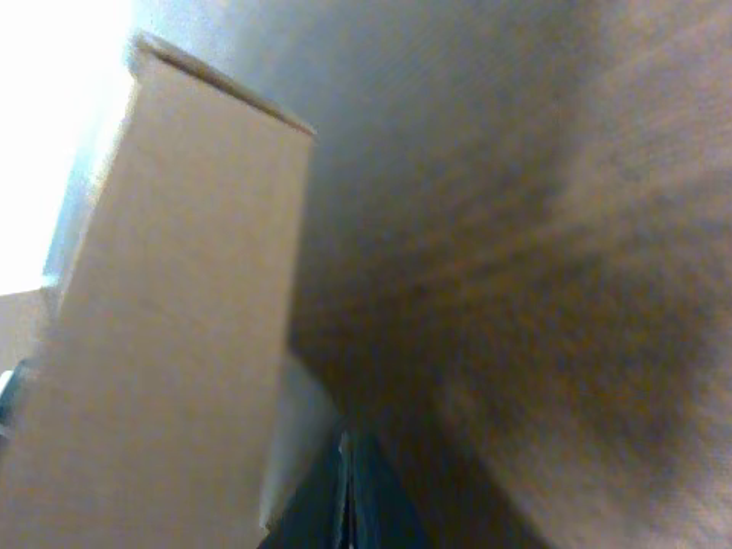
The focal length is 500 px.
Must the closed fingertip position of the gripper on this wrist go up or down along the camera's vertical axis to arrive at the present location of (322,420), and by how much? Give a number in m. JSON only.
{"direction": "down", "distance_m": 0.025}

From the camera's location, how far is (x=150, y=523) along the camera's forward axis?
0.250 feet

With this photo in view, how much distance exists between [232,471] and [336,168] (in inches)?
4.28

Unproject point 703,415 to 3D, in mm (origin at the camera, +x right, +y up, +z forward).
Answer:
(64, -27, 95)

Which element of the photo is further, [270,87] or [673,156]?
[270,87]

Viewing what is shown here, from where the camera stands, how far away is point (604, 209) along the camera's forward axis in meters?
0.10

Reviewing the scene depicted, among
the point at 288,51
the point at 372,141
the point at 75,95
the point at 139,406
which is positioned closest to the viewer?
the point at 139,406

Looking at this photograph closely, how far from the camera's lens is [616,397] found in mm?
107

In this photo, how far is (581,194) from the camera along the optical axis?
106 millimetres

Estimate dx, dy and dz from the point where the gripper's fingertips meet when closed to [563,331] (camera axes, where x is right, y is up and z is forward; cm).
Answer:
(4.8, 2.1, 2.0)

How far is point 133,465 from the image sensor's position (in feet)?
0.25

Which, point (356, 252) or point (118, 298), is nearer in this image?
point (118, 298)

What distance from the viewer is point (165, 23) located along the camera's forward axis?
0.831 feet

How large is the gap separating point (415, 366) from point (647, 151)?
0.287 feet

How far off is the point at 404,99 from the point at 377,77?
0.52 inches

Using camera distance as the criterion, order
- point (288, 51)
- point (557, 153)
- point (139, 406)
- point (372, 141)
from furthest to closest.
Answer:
point (288, 51)
point (372, 141)
point (557, 153)
point (139, 406)

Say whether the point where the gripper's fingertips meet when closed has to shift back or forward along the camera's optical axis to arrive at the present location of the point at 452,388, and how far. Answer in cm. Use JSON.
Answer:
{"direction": "forward", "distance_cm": 4.9}

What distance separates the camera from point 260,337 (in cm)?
9.2

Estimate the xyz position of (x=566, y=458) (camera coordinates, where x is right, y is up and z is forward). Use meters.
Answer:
(0.048, -0.044, 0.119)

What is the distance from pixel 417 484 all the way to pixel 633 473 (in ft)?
0.24

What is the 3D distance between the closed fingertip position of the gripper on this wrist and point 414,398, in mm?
65

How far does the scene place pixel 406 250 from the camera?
148mm

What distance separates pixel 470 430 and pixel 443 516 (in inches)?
1.40

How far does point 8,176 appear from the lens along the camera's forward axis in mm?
508

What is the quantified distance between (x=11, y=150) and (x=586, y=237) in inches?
21.71

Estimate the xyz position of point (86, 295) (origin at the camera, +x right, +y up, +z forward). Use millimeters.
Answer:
(-45, -3, 77)

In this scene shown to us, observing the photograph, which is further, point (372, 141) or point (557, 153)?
point (372, 141)
